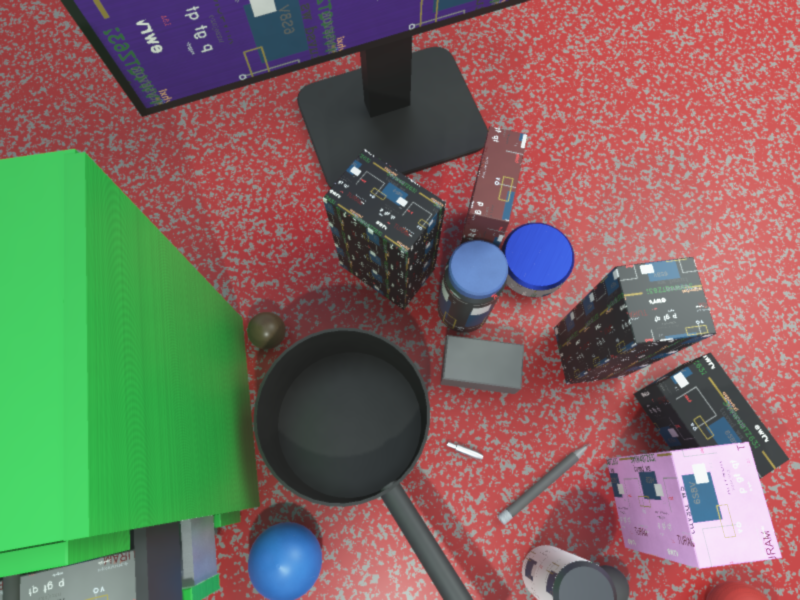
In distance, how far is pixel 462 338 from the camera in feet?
2.09

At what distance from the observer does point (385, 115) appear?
75.7 cm

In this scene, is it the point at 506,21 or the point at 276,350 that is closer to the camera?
the point at 276,350

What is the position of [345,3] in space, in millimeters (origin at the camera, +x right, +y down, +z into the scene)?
(-52, -283, 555)

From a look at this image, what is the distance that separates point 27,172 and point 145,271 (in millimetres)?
95

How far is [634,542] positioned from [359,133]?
56.6 cm

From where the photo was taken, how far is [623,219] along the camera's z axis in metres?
0.72

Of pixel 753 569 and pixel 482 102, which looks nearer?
pixel 753 569

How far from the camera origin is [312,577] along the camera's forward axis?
21.84 inches

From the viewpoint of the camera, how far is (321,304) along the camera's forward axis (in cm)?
69.1

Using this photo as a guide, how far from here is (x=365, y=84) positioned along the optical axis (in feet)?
2.33

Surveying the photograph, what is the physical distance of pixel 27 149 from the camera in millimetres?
752

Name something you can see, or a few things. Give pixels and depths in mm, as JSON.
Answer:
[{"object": "jar", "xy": [471, 285], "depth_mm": 549}, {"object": "box", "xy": [385, 227], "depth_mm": 527}]

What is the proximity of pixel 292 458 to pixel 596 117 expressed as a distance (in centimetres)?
57.6

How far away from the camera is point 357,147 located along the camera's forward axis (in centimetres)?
74.3

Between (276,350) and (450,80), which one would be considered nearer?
(276,350)

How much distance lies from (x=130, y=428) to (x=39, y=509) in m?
0.07

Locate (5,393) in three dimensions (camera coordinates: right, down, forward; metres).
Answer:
(-0.203, 0.048, 0.299)
